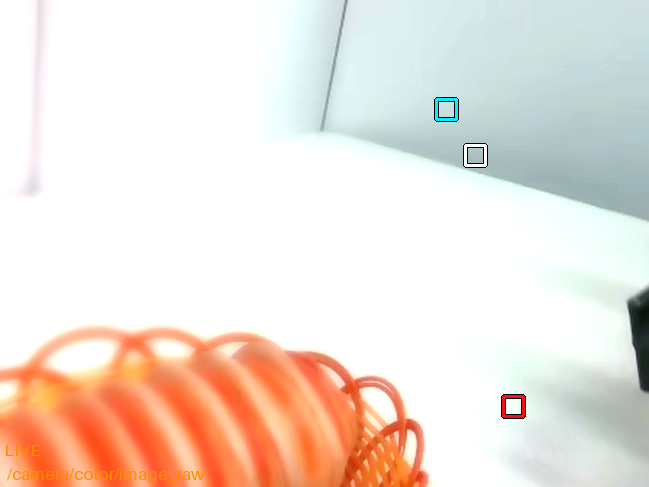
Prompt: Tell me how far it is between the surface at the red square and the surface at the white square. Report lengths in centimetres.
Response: About 47.9 centimetres.

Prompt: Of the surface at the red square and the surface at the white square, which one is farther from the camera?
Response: The surface at the white square.

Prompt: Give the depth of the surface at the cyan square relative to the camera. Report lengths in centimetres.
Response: About 86.2 centimetres.

